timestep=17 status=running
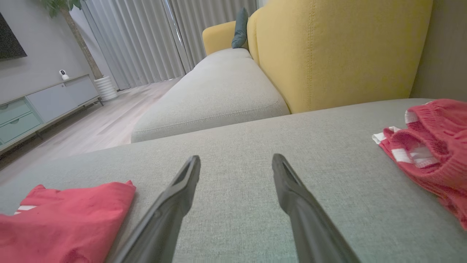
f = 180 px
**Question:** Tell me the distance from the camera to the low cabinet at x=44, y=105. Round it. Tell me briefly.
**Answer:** Maybe 1.9 m.

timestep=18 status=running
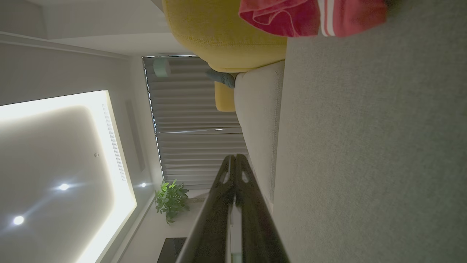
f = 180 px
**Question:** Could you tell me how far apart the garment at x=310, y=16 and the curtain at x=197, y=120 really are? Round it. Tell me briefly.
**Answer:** roughly 3.8 m

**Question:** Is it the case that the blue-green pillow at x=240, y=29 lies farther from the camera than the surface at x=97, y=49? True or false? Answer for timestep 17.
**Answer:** False.

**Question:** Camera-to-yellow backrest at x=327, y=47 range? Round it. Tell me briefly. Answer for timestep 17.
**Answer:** 0.4 m from the camera.

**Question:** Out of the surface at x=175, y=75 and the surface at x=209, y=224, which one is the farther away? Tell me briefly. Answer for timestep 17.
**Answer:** the surface at x=175, y=75

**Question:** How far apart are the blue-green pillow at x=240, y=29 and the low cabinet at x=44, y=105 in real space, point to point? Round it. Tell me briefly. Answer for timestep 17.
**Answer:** 2.3 m or so.

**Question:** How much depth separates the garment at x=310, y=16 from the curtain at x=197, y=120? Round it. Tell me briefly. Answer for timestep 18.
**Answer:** The curtain at x=197, y=120 sits 3.7 m further back.

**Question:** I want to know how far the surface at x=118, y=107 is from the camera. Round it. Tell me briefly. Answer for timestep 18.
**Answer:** Looks like 3.0 m.

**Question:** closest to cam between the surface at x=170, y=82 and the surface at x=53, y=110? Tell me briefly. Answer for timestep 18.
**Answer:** The surface at x=53, y=110 is the nearer one.

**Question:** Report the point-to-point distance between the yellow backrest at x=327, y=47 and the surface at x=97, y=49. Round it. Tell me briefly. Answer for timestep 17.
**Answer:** Close to 4.1 m.

